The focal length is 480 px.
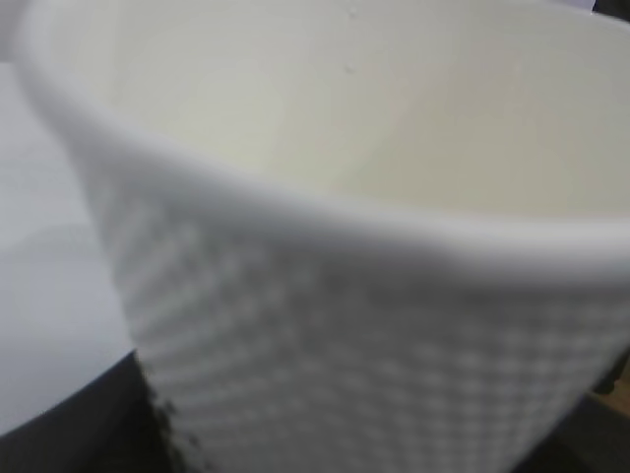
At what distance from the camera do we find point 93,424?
2.84 inches

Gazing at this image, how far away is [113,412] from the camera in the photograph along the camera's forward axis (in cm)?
7.6

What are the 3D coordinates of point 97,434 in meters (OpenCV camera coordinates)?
(-0.032, 0.030, 0.070)

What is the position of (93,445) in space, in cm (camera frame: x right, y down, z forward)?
(-3.1, 3.0, 6.6)

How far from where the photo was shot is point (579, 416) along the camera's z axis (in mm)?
74

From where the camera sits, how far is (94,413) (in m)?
0.076

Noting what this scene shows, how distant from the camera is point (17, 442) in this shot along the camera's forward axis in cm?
6.7

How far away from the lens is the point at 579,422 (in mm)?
72

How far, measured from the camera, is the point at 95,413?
0.076m

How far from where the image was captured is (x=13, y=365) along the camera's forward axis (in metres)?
0.199

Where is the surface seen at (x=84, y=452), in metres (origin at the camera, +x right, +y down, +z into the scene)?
(-0.031, 0.030, 0.064)

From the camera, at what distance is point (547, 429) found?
71 mm
